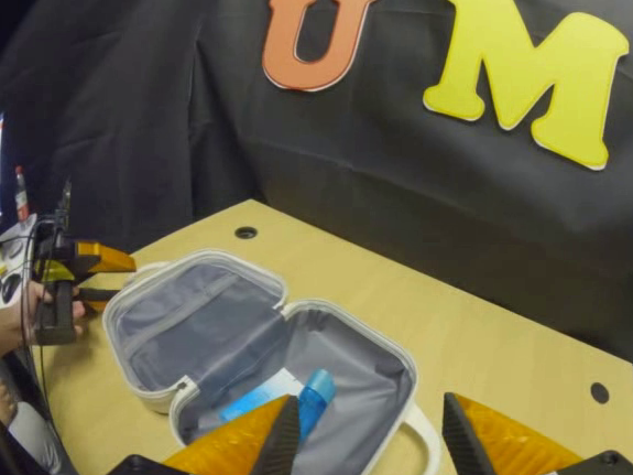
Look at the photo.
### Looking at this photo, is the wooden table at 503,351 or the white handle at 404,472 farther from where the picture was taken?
Given the wooden table at 503,351 and the white handle at 404,472, the farther one from the lens is the wooden table.

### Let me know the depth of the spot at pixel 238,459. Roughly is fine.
From where the picture was taken, the spot at pixel 238,459 is about 9 cm away.

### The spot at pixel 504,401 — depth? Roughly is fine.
The spot at pixel 504,401 sits 44 cm from the camera.

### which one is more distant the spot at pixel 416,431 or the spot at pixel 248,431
For the spot at pixel 416,431 versus the spot at pixel 248,431, the deeper object is the spot at pixel 416,431.

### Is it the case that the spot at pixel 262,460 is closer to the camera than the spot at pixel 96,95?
Yes

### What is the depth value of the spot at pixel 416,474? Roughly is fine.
The z-distance from the camera to the spot at pixel 416,474 is 34 cm.

